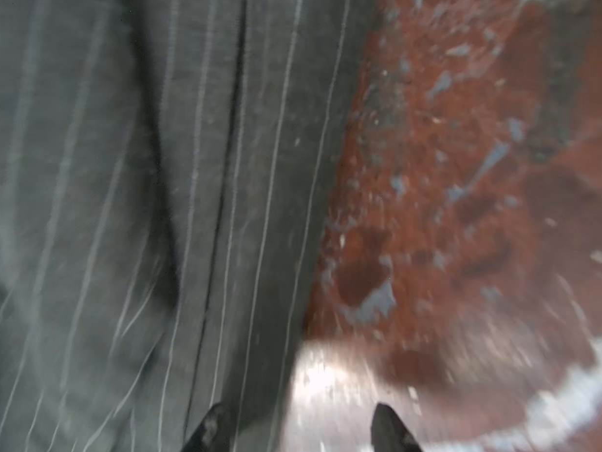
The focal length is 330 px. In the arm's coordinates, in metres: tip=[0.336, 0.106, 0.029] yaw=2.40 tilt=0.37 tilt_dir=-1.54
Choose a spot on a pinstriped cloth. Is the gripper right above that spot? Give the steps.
Pinstriped cloth: at (96, 100)
Going straight down, the gripper lands at: (307, 378)
Error right in the image ≈ -0.046 m
Error up in the image ≈ 0.081 m
Image right, in the arm's axes = (cos(yaw), sin(yaw)) = (cos(2.40), sin(2.40)) = (-0.737, 0.675)
Image up, in the arm's axes = (-sin(yaw), cos(yaw)) = (-0.675, -0.737)
Move = error right × image right + error up × image up = -0.046 × (-0.737, 0.675) + 0.081 × (-0.675, -0.737) = (-0.021, -0.091) m
Target = tip + move = (0.336, 0.106) + (-0.021, -0.091) = (0.315, 0.015) m
Length of the move = √((-0.021)² + (-0.091)²) = 0.093 m
Lined up (within 0.02 m)? 0.093 ≥ 0.02, so no
